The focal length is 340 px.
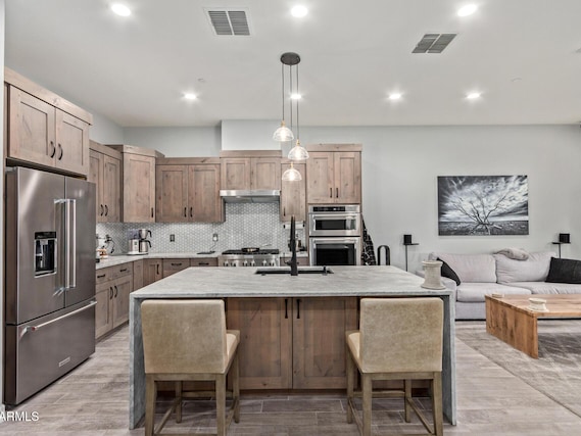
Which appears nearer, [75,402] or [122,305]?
[75,402]

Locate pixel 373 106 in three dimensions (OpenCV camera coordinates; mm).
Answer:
(1167, -1569, 4725)

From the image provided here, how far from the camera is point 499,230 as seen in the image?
5.61 m

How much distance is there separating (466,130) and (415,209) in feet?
5.26

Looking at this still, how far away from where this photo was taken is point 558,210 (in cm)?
563

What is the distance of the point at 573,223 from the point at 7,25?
7.81m

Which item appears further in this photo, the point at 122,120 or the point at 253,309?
the point at 122,120

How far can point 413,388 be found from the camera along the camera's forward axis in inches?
97.1

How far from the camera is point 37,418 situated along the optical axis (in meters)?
2.33

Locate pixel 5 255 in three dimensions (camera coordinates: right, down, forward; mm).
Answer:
(-2038, 270, 2418)

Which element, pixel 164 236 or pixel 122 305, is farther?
pixel 164 236

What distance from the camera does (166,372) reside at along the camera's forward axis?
187 centimetres

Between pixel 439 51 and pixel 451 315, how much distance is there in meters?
2.50

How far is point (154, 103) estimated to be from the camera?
15.0 feet

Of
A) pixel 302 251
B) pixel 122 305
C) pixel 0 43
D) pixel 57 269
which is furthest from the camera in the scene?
pixel 302 251

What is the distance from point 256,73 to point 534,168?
16.3ft

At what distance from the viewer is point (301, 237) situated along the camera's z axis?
17.9ft

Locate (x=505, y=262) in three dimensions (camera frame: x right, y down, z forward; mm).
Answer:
(3337, 696, 5173)

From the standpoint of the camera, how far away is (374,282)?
2.41 m

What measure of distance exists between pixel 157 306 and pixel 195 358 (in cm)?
36

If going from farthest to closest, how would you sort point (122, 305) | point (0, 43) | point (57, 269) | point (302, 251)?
point (302, 251), point (122, 305), point (57, 269), point (0, 43)

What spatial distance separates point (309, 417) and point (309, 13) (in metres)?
2.97

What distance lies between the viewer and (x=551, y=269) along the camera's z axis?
197 inches
